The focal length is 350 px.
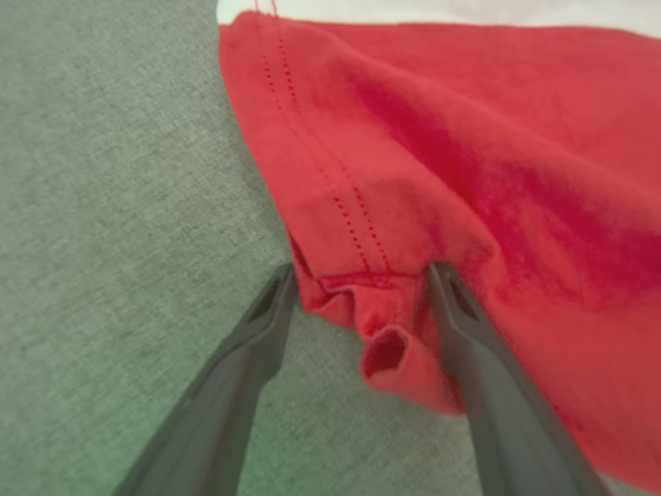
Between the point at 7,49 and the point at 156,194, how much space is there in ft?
0.223

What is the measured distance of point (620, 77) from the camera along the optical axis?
0.124 metres

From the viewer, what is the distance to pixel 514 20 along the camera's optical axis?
129 millimetres

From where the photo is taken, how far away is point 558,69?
123mm

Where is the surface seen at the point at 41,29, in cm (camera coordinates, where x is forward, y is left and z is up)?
(11.3, 9.0, 6.8)

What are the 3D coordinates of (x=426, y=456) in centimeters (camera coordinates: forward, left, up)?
(8.7, -2.5, -5.5)

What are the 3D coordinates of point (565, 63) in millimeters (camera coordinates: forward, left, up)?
(124, -88, 69)

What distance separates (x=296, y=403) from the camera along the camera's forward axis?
8.7cm

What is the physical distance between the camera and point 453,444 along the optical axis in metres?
0.088

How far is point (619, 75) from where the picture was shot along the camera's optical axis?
0.125 m

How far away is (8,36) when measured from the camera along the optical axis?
0.111 meters

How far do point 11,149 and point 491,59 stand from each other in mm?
155

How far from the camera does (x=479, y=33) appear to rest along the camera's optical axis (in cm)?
12.6

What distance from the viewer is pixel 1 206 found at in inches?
3.83
